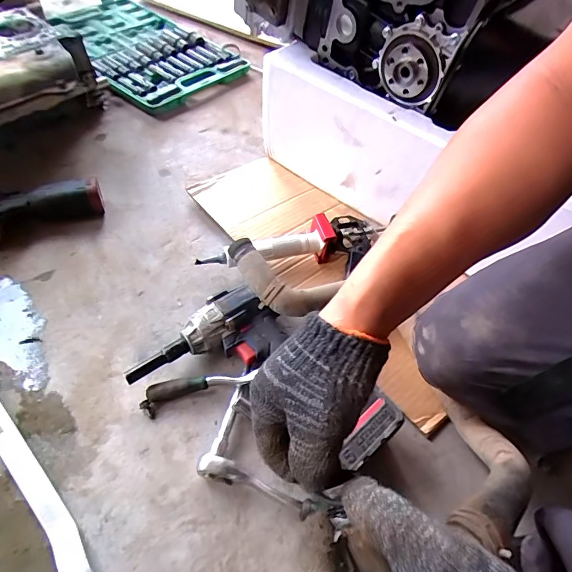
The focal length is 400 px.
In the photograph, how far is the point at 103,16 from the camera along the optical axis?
1035mm

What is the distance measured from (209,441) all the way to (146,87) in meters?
0.737

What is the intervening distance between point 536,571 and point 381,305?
0.285 metres

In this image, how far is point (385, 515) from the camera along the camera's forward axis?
218 mm

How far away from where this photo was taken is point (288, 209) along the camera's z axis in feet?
2.250

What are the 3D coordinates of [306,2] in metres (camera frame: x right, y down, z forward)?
(0.032, -0.448, 0.626)

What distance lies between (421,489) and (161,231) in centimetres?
50.4

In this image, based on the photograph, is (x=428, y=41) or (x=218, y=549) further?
(x=428, y=41)

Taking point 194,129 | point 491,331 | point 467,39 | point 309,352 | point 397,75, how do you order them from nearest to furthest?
1. point 309,352
2. point 491,331
3. point 467,39
4. point 397,75
5. point 194,129

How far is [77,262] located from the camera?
23.14 inches

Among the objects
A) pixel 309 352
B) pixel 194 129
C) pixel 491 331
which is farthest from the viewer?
pixel 194 129

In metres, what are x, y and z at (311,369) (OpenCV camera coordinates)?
(0.016, 0.054, 0.263)

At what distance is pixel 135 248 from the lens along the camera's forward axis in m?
0.619

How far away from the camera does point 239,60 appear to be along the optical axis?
0.956m

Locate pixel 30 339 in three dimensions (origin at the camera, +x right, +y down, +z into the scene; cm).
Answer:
(-32.5, 6.7, 51.8)

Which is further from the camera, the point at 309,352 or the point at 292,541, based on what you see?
the point at 292,541

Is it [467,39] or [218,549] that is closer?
[218,549]

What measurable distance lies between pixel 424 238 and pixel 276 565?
1.139ft

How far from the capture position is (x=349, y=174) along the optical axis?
0.665m

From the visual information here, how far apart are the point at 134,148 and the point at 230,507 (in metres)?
0.615

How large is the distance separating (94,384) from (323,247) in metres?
0.354

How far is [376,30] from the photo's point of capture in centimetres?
59.2

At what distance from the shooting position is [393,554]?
8.21 inches
